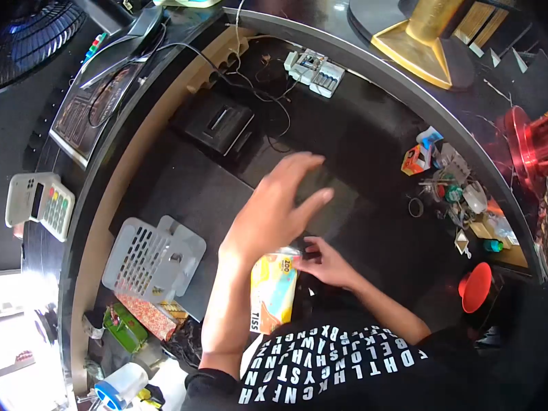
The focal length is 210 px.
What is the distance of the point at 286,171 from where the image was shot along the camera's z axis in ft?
0.761

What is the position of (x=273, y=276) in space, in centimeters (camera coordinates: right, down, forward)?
(0.0, 14.4, 41.2)

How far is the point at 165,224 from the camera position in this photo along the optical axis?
428 millimetres

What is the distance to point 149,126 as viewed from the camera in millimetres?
468

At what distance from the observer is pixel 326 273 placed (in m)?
0.380

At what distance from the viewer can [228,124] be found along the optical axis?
0.432 meters

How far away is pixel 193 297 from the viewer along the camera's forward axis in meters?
0.432

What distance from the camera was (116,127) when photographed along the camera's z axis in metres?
0.235

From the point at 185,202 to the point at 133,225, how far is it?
0.523 feet

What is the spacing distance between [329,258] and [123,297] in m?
0.613

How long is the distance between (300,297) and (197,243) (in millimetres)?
271

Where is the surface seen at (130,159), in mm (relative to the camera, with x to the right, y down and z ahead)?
(-389, -128, 466)

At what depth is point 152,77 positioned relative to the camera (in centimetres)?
23.7

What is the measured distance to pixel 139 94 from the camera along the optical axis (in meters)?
0.239

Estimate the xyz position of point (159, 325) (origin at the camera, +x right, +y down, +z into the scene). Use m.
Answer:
(-0.330, 0.346, 0.467)

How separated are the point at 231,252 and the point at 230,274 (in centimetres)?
2.6
